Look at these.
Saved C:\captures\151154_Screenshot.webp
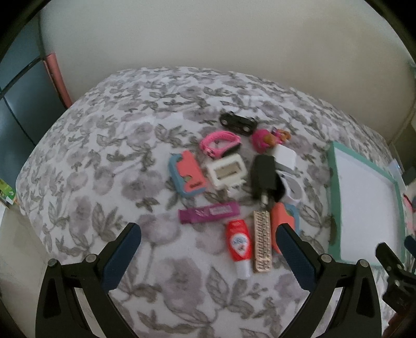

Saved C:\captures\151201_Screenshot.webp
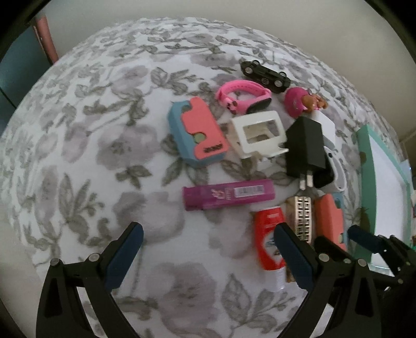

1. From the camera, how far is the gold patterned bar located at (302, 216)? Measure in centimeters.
12.5cm
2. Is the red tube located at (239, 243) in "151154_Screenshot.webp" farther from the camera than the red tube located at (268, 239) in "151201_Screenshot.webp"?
yes
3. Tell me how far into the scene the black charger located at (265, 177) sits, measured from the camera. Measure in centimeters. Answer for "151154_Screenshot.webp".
20.1cm
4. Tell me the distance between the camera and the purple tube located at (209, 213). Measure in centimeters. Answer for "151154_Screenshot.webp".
20.5cm
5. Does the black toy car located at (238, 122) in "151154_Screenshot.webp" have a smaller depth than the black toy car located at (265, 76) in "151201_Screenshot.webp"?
no
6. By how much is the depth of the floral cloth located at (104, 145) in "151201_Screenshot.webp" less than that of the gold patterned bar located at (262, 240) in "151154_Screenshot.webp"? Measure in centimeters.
3.4cm
